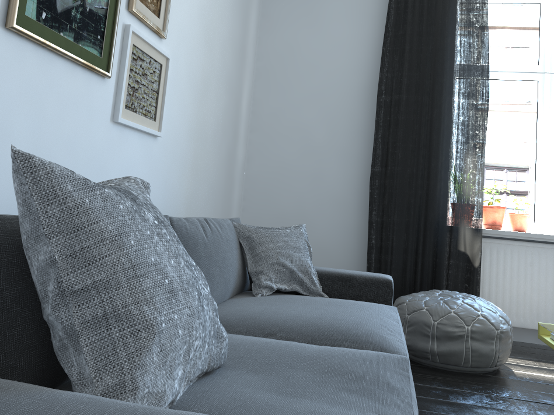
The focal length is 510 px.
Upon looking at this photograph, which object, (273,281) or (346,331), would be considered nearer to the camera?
(346,331)

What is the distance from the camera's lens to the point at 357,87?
392cm

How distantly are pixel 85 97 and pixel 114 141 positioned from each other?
27 cm

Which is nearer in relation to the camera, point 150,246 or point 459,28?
point 150,246

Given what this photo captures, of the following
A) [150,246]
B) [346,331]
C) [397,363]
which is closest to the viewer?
[150,246]

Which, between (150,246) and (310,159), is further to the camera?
(310,159)

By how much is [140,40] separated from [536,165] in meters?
3.34

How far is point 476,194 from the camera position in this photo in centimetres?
360

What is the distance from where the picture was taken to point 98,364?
2.85 feet

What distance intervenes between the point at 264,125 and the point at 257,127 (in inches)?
2.3

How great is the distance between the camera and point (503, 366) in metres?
3.08

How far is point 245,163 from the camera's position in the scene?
408 centimetres

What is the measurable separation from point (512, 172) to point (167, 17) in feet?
10.1

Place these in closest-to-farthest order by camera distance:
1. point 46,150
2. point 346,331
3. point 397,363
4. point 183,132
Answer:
point 397,363, point 46,150, point 346,331, point 183,132

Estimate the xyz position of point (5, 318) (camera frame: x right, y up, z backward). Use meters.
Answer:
(-0.49, -0.20, -0.95)

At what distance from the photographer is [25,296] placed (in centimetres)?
100

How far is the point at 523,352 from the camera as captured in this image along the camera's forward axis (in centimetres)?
348

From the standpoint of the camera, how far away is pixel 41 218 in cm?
87

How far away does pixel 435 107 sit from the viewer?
12.1ft

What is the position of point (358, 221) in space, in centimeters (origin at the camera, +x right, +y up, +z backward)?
(61, -10, -390)

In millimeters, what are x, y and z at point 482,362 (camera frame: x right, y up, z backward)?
(1079, -806, -2822)

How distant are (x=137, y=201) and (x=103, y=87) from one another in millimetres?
1029

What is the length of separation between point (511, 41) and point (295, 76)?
185 centimetres
